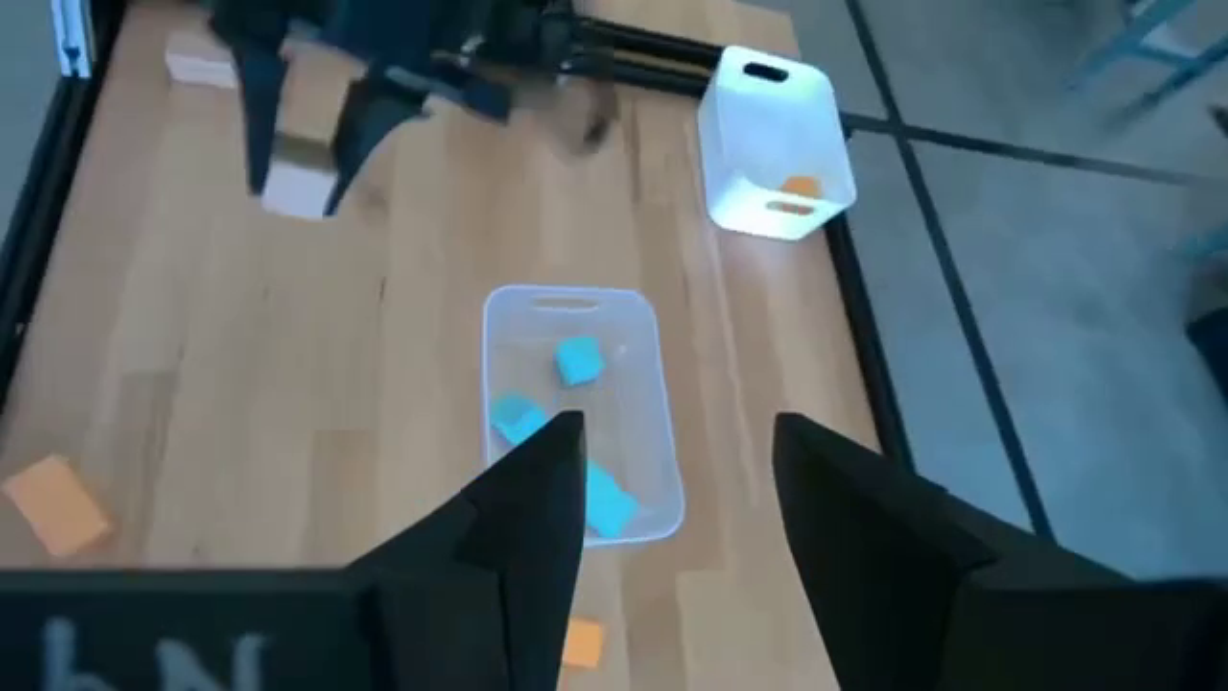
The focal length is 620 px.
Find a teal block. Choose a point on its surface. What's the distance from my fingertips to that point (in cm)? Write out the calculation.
Where the fingertips would meet: at (673, 447), depth ≈ 10.9 cm
Teal block: at (578, 354), depth ≈ 52.9 cm
Ahead = object depth - fingertip depth = 52.9 - 10.9 = 42.0 cm
Right of the fingertips ≈ -4.0 cm
Down from the fingertips ≈ -0.8 cm
Straight-line distance = √(ahead² + right² + down²) = √(42.0² + (-4.0)² + (-0.8)²) = 42.2 cm
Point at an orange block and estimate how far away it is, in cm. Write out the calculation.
Position in the image: (52, 500)
Edges: (29, 466), (85, 546)
Size in pixels = √((85 - 29)² + (546 - 466)²) = 98 px
True size ≈ 6.3 cm
Distance from the camera = focal length · true size / size in pixels = 620 · 6.3 / 98 = 39.9 cm
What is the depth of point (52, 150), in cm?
48.4
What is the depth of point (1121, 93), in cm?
301.6
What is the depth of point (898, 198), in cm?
216.4
